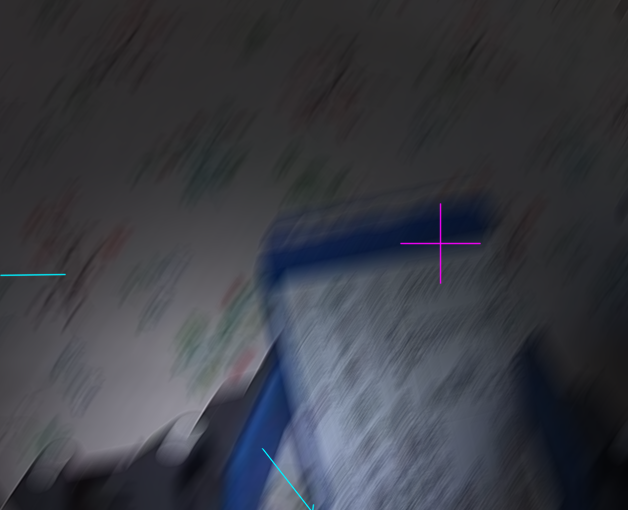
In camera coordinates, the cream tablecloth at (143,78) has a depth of 8.6 inches.
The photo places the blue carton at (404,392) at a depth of 4.1 inches.
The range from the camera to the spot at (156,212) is 7.9 inches.
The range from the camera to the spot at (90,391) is 6.8 inches.
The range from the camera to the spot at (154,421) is 6.8 inches.
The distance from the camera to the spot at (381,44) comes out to 9.4 inches.
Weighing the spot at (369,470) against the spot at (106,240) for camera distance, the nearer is the spot at (369,470).
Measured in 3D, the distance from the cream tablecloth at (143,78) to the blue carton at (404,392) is 7.8 inches.
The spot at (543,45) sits 10.2 inches from the camera.
